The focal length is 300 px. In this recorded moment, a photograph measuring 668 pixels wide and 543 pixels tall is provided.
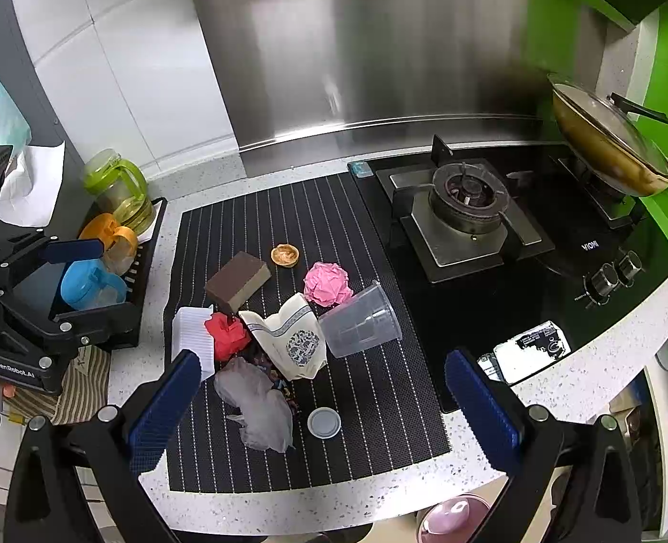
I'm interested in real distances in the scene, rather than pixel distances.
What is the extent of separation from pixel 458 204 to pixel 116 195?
0.544 m

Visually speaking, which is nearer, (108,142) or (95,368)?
(95,368)

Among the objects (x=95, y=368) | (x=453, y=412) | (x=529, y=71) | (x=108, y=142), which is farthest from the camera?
(x=529, y=71)

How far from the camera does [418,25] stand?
329 mm

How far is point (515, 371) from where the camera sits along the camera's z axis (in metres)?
0.264

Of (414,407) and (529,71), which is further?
(529,71)

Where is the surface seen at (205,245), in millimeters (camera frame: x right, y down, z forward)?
(-191, -39, 412)

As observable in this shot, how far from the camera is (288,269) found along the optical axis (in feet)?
1.226

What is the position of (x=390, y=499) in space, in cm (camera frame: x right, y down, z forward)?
(5.7, 21.6, 21.4)

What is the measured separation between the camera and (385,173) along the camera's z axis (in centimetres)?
45.3

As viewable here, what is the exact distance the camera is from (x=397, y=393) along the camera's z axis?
0.275m

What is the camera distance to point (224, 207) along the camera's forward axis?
458mm

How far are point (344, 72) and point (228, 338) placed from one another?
0.413 metres

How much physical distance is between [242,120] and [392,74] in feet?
0.850

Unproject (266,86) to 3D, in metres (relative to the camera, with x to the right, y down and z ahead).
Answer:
(-0.101, -0.284, 0.381)

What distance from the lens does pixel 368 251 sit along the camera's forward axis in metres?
0.379

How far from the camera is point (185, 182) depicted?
1.541ft

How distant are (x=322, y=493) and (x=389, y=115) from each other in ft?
1.807

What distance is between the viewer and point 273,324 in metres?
0.321

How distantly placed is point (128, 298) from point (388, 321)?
37.3 cm

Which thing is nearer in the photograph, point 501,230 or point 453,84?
point 501,230

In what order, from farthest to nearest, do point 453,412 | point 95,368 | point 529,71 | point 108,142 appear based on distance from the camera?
point 529,71
point 108,142
point 95,368
point 453,412

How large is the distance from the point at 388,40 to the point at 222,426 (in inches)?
22.29
